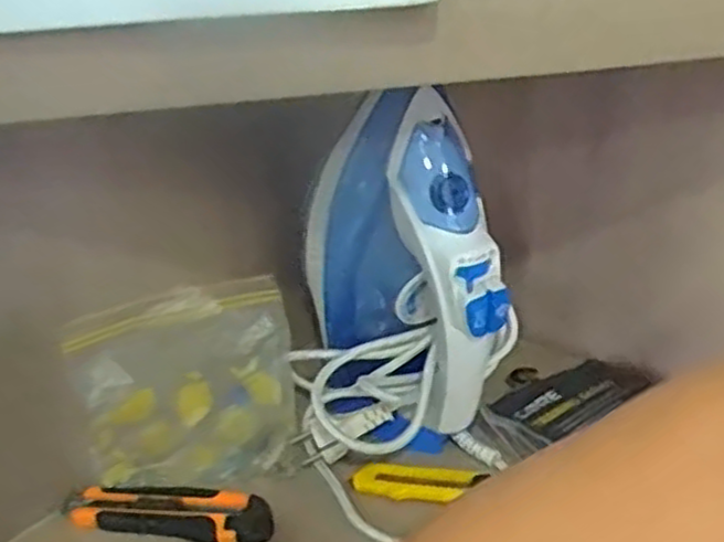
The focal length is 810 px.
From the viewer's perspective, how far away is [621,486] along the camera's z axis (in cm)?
26.1

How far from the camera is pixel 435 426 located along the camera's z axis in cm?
57.3

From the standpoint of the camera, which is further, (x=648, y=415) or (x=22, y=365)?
(x=22, y=365)

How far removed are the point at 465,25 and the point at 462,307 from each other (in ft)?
0.678

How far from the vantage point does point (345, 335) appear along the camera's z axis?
598mm

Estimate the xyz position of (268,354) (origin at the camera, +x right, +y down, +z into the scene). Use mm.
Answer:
(-69, 62, 603)

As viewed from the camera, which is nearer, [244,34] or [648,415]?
[648,415]

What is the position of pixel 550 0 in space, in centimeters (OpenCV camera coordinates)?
(8.1, -11.7, 35.2)

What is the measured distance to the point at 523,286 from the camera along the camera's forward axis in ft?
2.335

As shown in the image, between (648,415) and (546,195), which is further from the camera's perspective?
(546,195)

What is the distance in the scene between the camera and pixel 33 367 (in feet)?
1.752

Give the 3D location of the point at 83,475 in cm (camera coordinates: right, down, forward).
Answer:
(-19.7, 14.4, 57.7)

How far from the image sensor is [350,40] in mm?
339

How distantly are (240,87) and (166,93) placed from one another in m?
0.033

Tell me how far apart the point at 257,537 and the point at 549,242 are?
1.053ft

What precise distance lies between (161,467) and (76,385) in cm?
9.6

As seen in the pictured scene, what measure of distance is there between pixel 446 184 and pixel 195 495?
0.909 ft

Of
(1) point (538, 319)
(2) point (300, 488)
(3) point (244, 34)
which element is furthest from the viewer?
(1) point (538, 319)

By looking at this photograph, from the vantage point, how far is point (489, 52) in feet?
1.185

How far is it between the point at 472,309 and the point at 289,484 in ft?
0.657

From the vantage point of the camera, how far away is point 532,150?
0.583 metres

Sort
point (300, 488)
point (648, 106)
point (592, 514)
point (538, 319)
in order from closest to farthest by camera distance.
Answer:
point (592, 514)
point (648, 106)
point (300, 488)
point (538, 319)

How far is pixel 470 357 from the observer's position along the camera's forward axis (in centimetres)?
53.8
